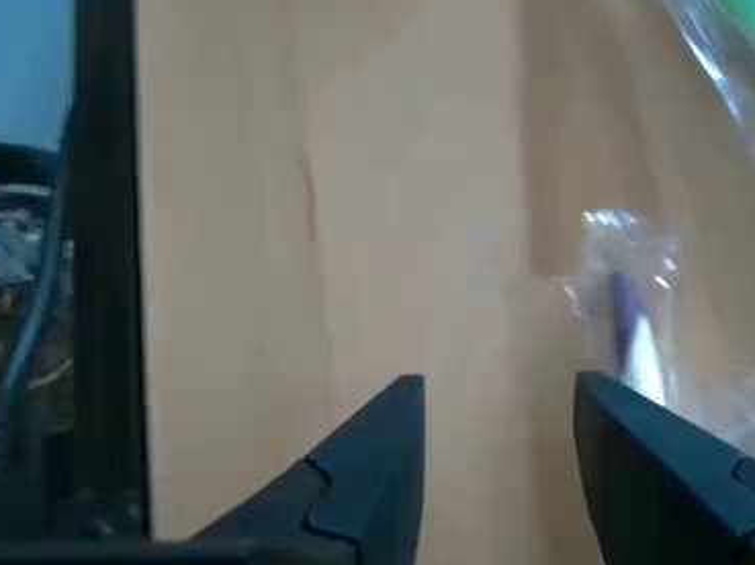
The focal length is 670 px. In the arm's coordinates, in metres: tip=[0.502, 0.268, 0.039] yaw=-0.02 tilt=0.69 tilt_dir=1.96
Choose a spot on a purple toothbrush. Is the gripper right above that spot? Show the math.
Purple toothbrush: at (618, 314)
Going straight down, the gripper lands at: (545, 407)
Offset right in the picture ≈ 0.016 m
Offset up in the picture ≈ 0.018 m
Picture right, in the arm's axes = (cos(yaw), sin(yaw)) = (cos(-0.02), sin(-0.02)) = (1.000, -0.020)
Picture up, in the arm's axes = (-sin(yaw), cos(yaw)) = (0.020, 1.000)
Move = offset right * picture right + offset up * picture up = 0.016 * (1.000, -0.020) + 0.018 * (0.020, 1.000) = (0.016, 0.018) m
New position = tip + move = (0.502, 0.268) + (0.016, 0.018) = (0.518, 0.286) m
Distance to move = sqrt(0.016^2 + 0.018^2) = 0.024 m
Lined up (within 0.02 m)? 0.024 >= 0.02, so no
